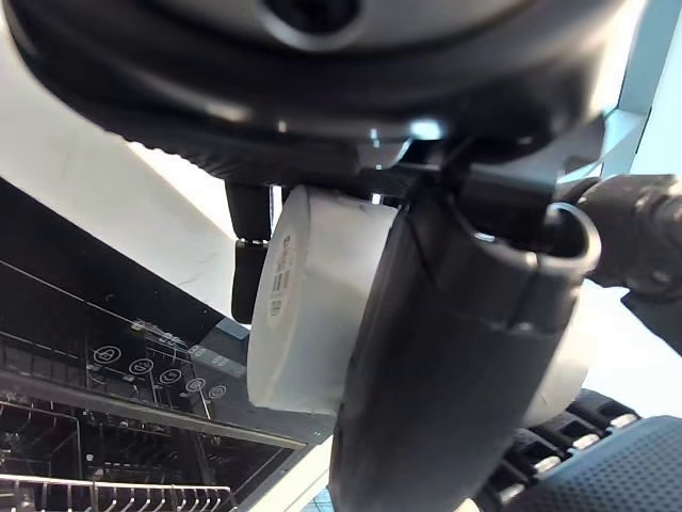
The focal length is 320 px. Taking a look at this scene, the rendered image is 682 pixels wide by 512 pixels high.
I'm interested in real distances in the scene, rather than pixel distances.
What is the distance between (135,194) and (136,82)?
0.133m

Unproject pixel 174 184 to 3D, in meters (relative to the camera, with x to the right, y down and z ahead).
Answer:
(-0.091, -0.043, 0.162)

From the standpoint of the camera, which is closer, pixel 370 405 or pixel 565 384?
pixel 370 405

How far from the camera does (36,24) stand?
4.0 cm

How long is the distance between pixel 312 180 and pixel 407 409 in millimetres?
62

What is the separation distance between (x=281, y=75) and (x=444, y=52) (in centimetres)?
2.2

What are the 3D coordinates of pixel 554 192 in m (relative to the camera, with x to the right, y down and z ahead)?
(0.034, -0.013, 0.055)

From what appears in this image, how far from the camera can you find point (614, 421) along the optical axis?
114 mm

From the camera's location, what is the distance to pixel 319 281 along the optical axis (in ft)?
0.243

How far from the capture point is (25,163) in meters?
0.127

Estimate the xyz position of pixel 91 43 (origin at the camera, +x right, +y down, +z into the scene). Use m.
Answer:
(-0.034, -0.029, 0.041)

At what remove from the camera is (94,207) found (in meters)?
0.148

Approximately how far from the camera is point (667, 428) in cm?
9.8

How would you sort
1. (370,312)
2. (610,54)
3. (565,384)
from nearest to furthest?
(610,54), (370,312), (565,384)

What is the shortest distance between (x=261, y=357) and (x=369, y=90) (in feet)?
0.247

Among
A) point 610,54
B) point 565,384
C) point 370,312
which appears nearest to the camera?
point 610,54

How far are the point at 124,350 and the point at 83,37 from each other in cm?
24.8

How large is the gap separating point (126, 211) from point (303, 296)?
0.133 m

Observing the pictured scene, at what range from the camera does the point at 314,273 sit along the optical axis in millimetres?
74

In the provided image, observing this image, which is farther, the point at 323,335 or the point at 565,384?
the point at 565,384

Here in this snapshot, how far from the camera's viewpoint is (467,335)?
0.162ft

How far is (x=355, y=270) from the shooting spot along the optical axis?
76mm

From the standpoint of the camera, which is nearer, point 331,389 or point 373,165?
point 373,165
